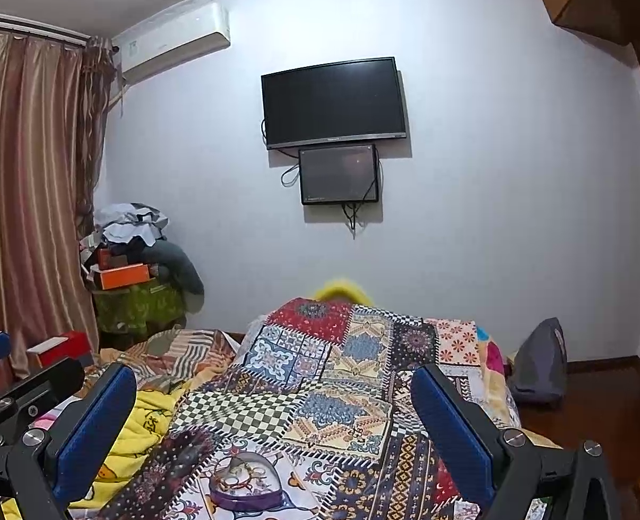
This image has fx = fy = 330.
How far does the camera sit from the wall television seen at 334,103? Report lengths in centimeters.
150.6 cm

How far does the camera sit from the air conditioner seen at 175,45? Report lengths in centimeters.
158.5 cm

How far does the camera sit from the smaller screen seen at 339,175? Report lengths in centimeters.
156.7 cm

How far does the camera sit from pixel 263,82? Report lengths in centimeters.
156.6 cm

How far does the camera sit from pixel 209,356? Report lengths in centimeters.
118.3 cm

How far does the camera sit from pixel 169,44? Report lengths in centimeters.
159.6 cm

